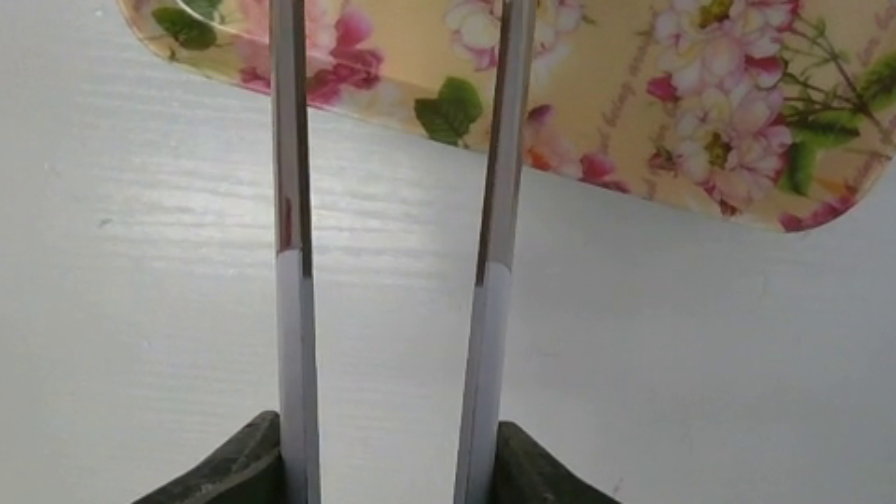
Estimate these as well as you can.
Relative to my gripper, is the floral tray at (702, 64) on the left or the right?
Right, judging by the image.
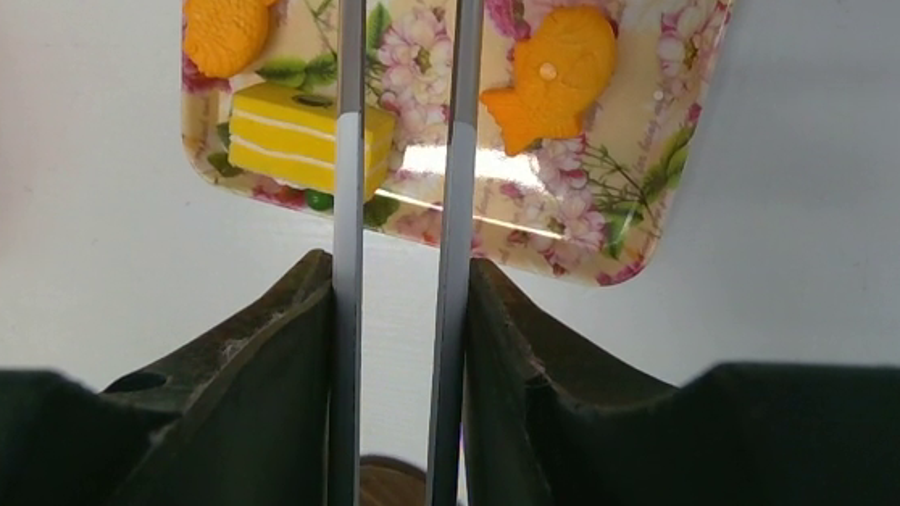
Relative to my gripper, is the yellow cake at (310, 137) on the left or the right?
Left, judging by the image.
